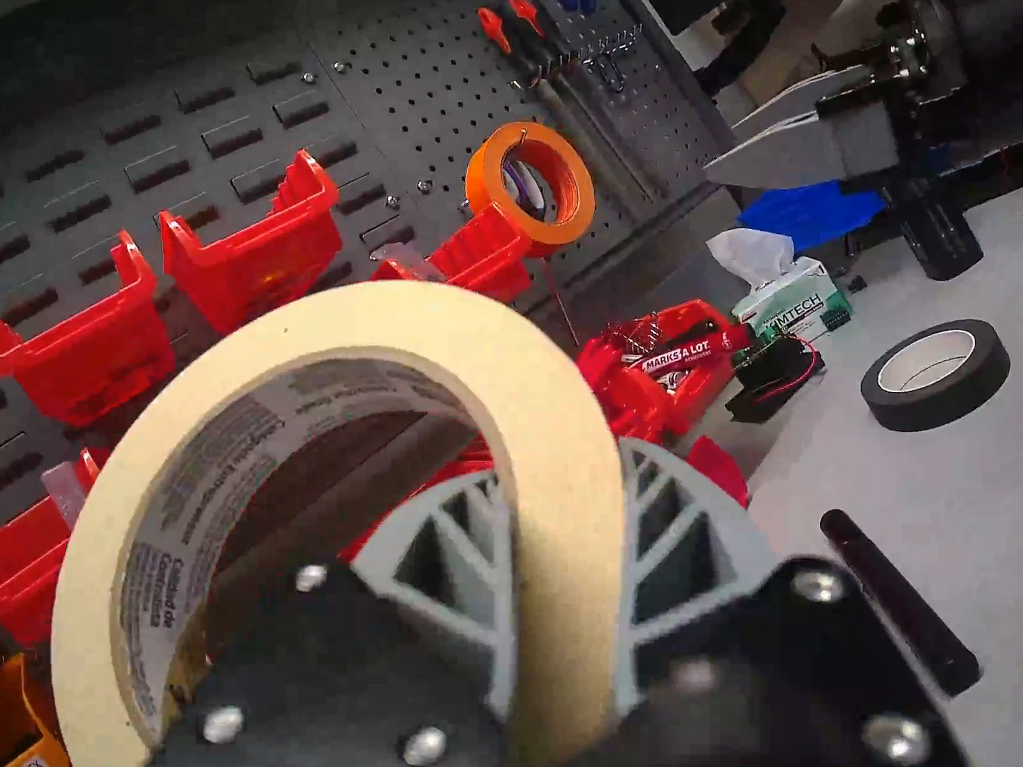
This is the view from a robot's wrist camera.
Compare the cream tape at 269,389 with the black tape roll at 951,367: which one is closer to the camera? cream tape
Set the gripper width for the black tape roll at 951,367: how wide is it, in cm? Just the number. 10.7
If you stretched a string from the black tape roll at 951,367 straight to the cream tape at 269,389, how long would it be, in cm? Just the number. 46.8
